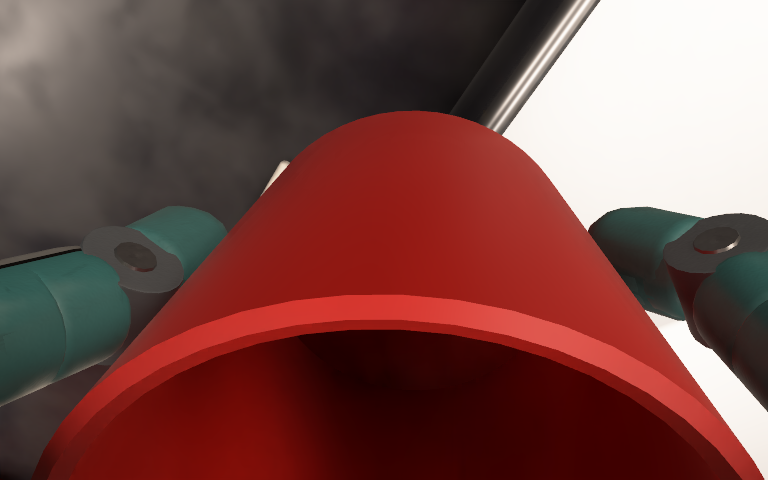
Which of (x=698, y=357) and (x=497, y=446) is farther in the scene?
(x=698, y=357)

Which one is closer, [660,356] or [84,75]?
[660,356]

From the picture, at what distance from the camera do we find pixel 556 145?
0.226m

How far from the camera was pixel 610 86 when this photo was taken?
217 millimetres

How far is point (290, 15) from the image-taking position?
0.708 ft

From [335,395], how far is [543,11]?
12.3 centimetres

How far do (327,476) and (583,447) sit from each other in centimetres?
5.4

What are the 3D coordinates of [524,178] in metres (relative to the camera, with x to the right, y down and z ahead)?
(0.024, -0.010, 0.106)

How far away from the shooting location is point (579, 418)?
0.124 metres

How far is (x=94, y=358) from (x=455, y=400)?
96 mm

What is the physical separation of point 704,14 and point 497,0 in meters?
0.068

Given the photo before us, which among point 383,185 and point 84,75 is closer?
point 383,185

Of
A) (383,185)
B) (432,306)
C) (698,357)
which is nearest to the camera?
(432,306)

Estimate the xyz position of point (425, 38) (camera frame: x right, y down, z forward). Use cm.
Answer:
(1.5, -7.0, 21.9)

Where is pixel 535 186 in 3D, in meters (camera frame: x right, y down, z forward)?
(0.025, -0.009, 0.105)

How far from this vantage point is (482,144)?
0.385 ft

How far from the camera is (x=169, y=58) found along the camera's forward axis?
0.223 meters

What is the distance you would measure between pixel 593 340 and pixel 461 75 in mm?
183

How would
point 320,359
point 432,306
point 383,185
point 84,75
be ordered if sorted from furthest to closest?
point 84,75 → point 320,359 → point 383,185 → point 432,306

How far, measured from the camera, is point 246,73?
0.225 m

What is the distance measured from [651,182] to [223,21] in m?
0.165

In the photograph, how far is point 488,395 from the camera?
0.156 meters

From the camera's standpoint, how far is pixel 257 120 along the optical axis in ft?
0.762
